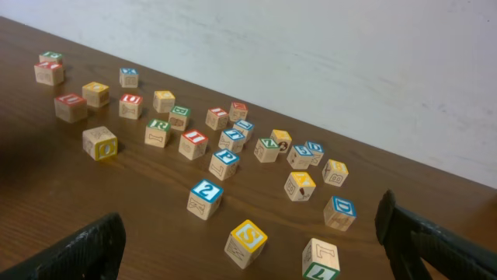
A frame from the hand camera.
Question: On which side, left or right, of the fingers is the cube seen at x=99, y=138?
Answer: left

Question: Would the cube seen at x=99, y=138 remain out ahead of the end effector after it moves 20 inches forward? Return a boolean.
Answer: false

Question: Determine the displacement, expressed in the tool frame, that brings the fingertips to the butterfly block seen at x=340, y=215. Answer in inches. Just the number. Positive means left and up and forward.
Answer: -4.9, -6.2, 7.5

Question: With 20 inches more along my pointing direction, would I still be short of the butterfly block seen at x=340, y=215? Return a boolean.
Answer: false

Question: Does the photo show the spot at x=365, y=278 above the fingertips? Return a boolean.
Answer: false

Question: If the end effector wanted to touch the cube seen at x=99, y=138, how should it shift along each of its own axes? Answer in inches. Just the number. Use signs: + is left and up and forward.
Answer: 7.4, -2.4, 8.5

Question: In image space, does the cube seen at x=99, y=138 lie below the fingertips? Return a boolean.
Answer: false

